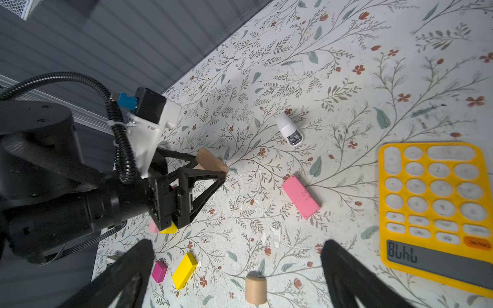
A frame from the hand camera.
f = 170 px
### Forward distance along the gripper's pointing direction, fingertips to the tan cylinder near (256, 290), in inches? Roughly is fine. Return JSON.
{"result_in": 3}

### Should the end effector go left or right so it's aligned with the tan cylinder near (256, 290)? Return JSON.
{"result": "right"}

